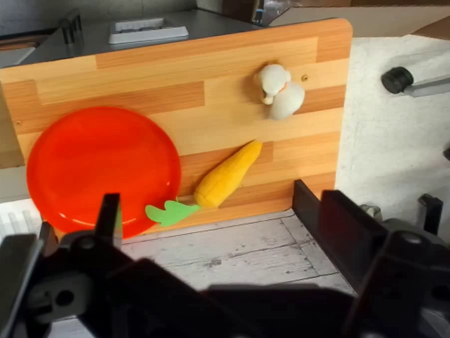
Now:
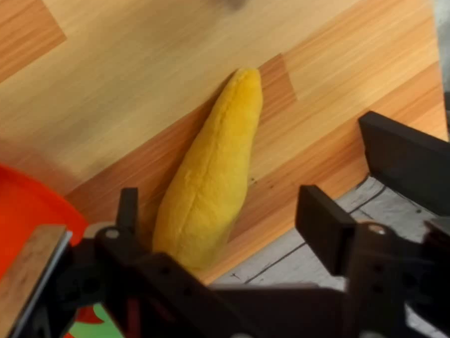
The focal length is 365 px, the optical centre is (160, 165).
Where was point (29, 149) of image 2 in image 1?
[171, 134]
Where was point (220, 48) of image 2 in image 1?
[252, 129]
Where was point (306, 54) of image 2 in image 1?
[282, 145]
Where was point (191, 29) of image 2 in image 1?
[245, 119]
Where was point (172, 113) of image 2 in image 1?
[225, 144]
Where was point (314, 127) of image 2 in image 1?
[275, 175]
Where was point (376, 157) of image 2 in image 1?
[296, 201]
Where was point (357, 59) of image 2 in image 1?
[301, 156]
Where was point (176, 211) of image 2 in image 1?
[212, 179]
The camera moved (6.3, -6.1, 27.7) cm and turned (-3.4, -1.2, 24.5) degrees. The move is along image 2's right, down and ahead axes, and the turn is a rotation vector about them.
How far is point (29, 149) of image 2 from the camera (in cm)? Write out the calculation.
Match in image 1: (171, 134)
Lens distortion: small
Corrected for the turn = (171, 134) rotated by (3.4, 1.2, -24.5) degrees = (160, 109)
Disparity in x = 160 − 29 = 131 px
Pixels from centre = 160 − 160 = 0 px
Depth = (focal length × move right − pixels from centre × move ahead) / disparity = (365 × 6.3 − 0 × 27.7) / 131 = (2299.5 − 0) / 131 = 2299.5 / 131 = 17.6 cm
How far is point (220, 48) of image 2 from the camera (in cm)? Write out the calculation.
Match in image 1: (252, 129)
Lens distortion: small
Corrected for the turn = (252, 129) rotated by (3.4, 1.2, -24.5) degrees = (233, 70)
Disparity in y = 70 − 48 = 22 px
Pixels from centre = 70 − 165 = -95 px
Depth = (focal length × move down − pixels from centre × move ahead) / disparity = (365 × (-6.1) − (-95) × 27.7) / 22 = (-2226.5 − (-2631.5)) / 22 = 405 / 22 = 18.4 cm
